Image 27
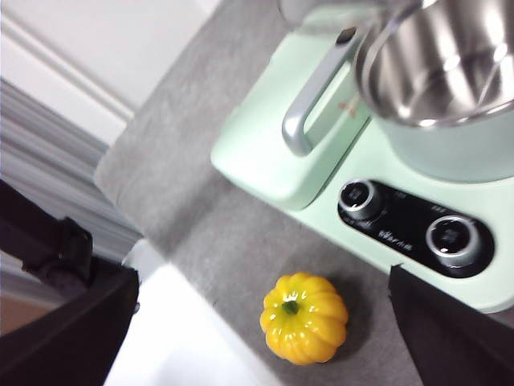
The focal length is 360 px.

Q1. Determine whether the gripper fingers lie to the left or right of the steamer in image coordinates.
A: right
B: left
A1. B

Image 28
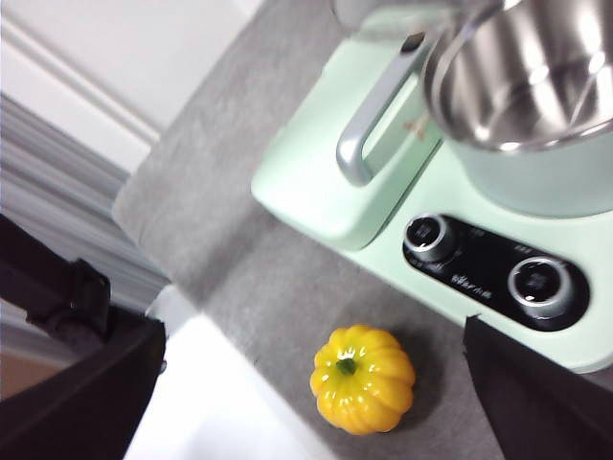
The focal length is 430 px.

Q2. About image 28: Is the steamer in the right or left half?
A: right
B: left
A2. A

